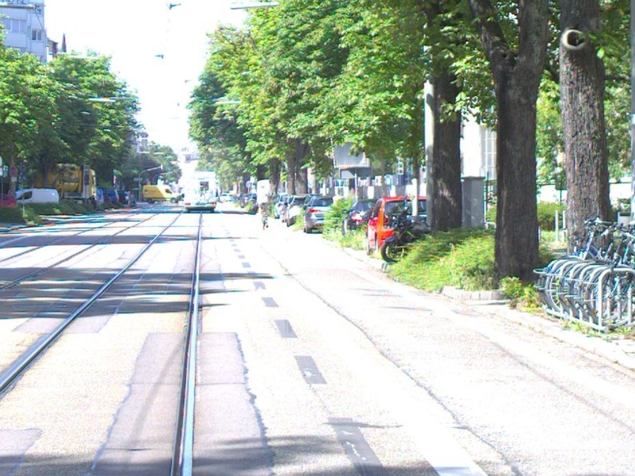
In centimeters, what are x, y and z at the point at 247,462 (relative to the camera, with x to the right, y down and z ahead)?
(-38, 122, 1270)

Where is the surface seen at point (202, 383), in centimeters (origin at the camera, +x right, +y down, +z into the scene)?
(-90, 112, 1814)

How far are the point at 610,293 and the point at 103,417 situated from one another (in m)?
10.8

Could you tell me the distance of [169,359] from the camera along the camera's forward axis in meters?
20.2

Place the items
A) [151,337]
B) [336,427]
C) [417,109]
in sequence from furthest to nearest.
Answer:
[417,109]
[151,337]
[336,427]

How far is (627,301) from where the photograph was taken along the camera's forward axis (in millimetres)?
24865

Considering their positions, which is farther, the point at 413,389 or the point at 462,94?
the point at 462,94

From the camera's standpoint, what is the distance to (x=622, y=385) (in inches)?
719

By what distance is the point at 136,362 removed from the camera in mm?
19835

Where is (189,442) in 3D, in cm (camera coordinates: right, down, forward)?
(-76, 120, 1377)

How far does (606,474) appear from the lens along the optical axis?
1241 cm

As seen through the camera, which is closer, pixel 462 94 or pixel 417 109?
pixel 462 94

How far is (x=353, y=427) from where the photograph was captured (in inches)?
581

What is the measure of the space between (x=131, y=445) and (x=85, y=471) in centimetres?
131

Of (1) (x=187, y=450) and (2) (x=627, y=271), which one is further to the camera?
(2) (x=627, y=271)

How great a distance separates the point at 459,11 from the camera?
4505 cm

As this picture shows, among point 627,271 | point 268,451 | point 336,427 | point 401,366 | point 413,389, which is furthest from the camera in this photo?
point 627,271

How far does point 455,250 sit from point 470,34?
5208 mm

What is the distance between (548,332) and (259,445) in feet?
39.4

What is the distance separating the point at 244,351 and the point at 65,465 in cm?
863

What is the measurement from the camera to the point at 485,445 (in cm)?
1377

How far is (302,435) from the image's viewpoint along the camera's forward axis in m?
14.1

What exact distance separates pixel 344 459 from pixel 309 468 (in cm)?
56
